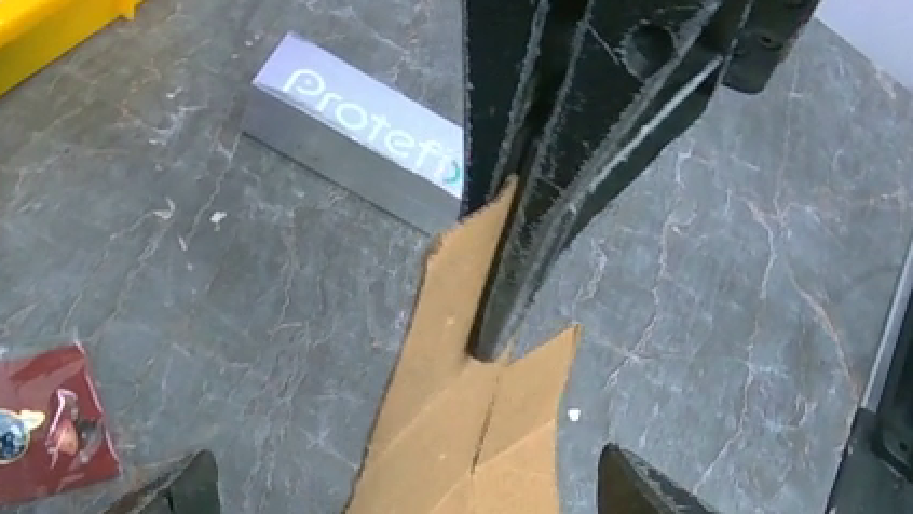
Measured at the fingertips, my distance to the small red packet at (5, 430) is 24.0 centimeters.
